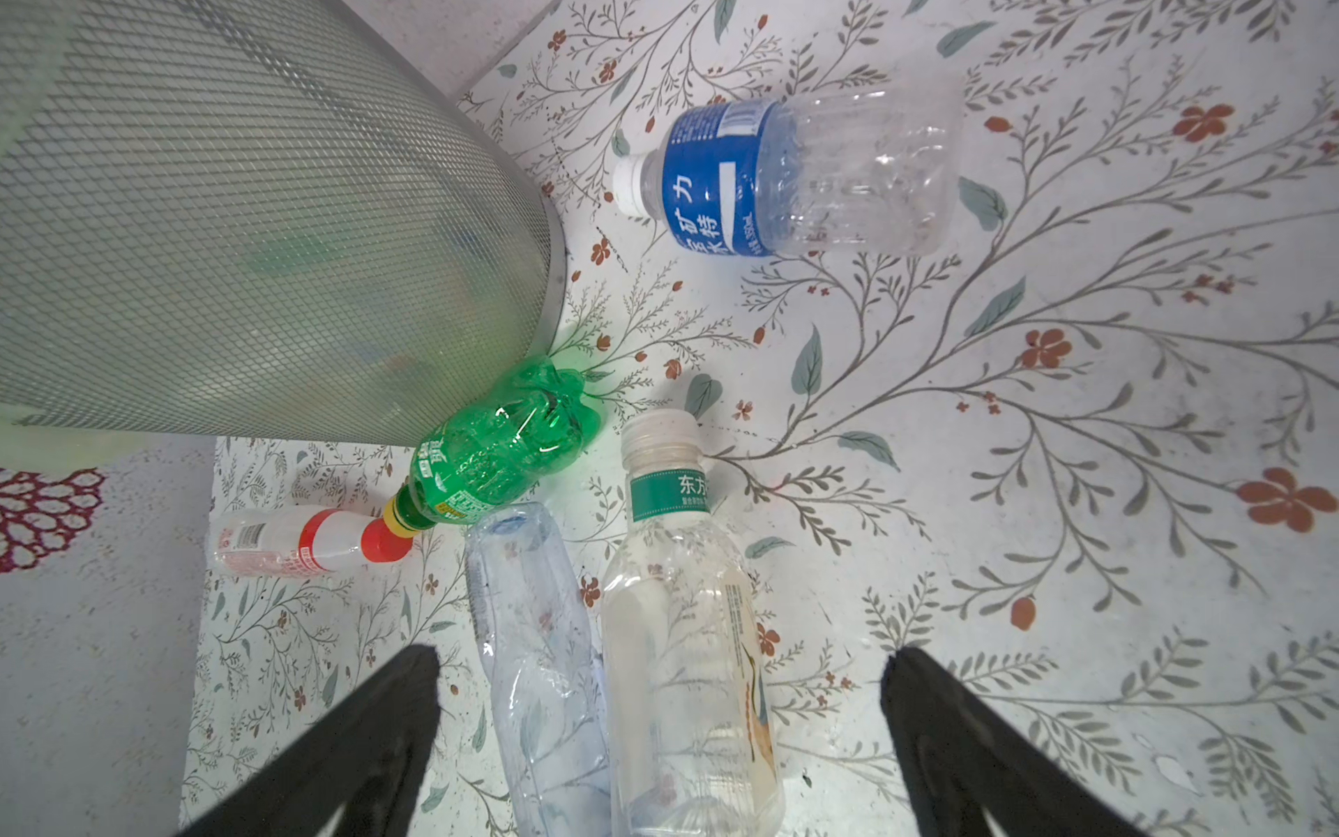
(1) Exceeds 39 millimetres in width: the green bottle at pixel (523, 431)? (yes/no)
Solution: Yes
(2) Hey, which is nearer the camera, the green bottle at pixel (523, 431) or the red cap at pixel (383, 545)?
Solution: The green bottle
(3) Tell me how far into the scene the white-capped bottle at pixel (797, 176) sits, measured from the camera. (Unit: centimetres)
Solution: 18.8 centimetres
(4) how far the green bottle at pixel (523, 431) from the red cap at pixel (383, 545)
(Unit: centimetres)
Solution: 17.6 centimetres
